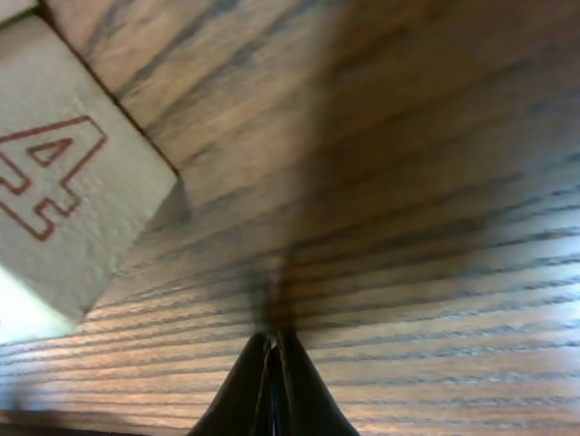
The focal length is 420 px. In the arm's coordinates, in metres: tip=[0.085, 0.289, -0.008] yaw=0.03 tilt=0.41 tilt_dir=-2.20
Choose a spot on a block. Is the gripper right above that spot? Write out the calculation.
Block: pixel (18, 192)
Where the gripper would land: (276, 339)
Gap right in the image ≈ -0.024 m
Gap up in the image ≈ 0.059 m
Image right, in the arm's axes = (cos(yaw), sin(yaw)) = (cos(0.03), sin(0.03)) = (1.000, 0.030)
Image up, in the arm's axes = (-sin(yaw), cos(yaw)) = (-0.030, 1.000)
Move = gap right × image right + gap up × image up = -0.024 × (1.000, 0.030) + 0.059 × (-0.030, 1.000) = (-0.026, 0.058) m
Goal = tip + move = (0.085, 0.289) + (-0.026, 0.058) = (0.059, 0.347) m
Distance to move = √((-0.026)² + 0.058²) = 0.064 m
Lined up (within 0.02 m)? 0.064 ≥ 0.02, so no
